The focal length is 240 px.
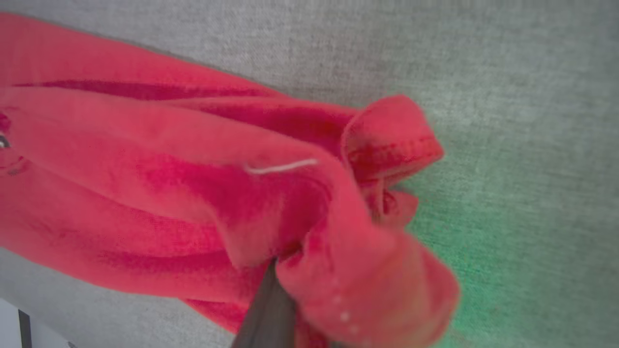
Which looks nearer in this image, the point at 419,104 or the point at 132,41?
the point at 419,104

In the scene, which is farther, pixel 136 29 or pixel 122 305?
pixel 122 305

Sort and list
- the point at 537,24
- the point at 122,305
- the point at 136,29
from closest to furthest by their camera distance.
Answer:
1. the point at 537,24
2. the point at 136,29
3. the point at 122,305

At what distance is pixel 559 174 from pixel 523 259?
0.030 m

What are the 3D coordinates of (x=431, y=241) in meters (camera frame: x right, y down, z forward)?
(0.042, 0.023, 0.082)

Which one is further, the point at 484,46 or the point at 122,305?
the point at 122,305

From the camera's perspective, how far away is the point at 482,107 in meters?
0.074

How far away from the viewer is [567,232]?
0.073m

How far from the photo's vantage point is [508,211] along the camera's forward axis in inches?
3.00

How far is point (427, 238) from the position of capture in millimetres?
82

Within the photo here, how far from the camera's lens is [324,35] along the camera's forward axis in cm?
8.3

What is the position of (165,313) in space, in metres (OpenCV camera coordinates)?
(-0.077, 0.075, 0.126)

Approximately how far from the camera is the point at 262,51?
0.088 metres

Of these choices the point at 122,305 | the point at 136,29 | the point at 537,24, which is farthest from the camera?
the point at 122,305

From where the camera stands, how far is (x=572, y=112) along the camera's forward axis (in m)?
0.069

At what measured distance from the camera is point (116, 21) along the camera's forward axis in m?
0.103

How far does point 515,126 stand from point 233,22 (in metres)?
0.104

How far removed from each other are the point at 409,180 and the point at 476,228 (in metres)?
0.027

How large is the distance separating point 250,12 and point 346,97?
4.9cm

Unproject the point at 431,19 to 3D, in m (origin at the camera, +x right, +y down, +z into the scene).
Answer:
(0.039, -0.050, 0.075)

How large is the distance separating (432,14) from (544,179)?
2.48 inches

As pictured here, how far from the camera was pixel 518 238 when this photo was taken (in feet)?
0.251

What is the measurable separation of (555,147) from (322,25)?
8.4 cm
